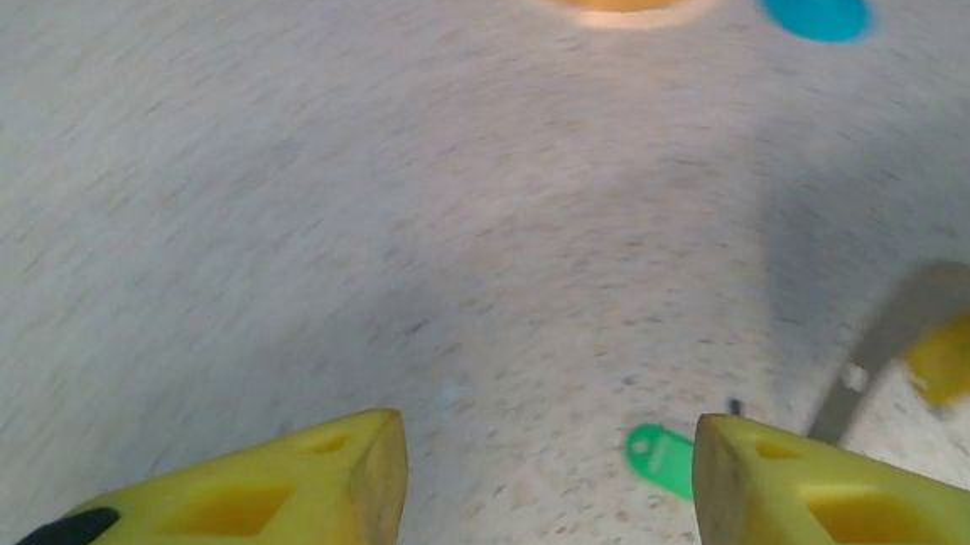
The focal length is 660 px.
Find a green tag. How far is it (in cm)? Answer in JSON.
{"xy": [658, 453], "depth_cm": 25.3}
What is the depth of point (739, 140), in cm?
35.1
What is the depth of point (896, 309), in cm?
29.9
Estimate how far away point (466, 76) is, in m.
0.363
